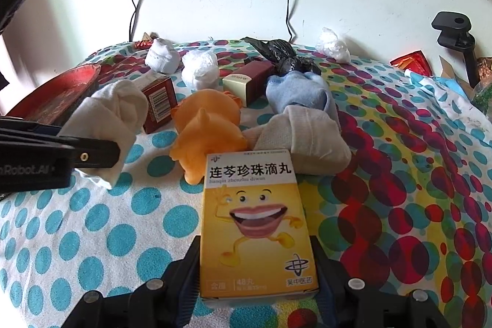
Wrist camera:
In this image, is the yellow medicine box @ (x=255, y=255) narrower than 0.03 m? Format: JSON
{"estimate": false}
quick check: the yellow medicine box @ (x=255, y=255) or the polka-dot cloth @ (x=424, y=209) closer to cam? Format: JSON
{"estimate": "yellow medicine box"}
